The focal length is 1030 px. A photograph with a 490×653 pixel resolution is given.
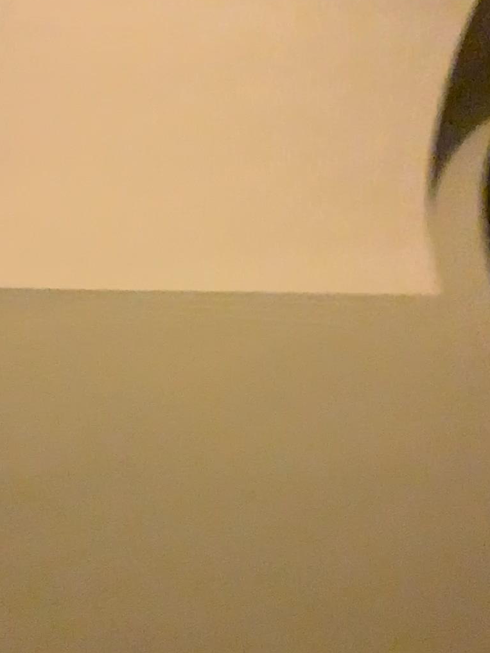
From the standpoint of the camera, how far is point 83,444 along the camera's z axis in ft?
6.24

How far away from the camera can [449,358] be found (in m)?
2.31

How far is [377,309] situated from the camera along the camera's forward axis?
234cm

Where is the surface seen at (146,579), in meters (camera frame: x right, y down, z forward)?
(-0.17, 0.44, 1.76)

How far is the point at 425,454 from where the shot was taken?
83.2 inches

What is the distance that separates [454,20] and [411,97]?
24 centimetres

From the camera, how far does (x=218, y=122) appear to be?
96.3 inches

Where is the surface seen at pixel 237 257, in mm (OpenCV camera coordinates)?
(-17, -155, 2314)

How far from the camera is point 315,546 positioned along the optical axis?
1901 mm

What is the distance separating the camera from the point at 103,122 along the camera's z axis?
2.35 meters

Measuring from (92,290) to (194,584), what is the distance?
68 cm

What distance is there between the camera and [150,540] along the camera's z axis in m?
1.81

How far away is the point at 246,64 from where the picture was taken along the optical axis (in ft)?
8.22

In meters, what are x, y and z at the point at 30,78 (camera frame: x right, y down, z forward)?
(-0.48, -0.56, 2.31)
